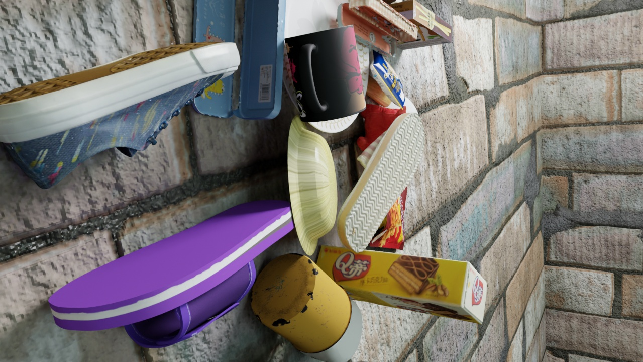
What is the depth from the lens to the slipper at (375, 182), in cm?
71.0
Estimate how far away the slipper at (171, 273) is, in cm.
46.0
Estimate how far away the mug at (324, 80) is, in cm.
53.6
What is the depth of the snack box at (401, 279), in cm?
67.6
